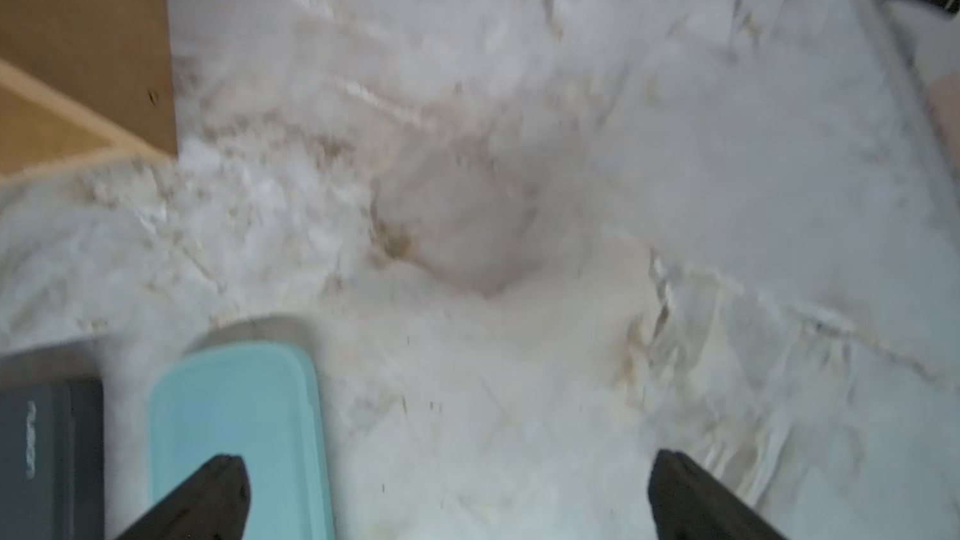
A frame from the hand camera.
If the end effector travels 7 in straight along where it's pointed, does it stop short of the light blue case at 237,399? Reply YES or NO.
NO.
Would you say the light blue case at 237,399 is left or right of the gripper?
Left.
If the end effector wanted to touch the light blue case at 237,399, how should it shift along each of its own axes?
4.0 in to the left / 2.7 in down / 3.3 in forward.
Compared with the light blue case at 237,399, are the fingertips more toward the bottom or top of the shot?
Bottom.
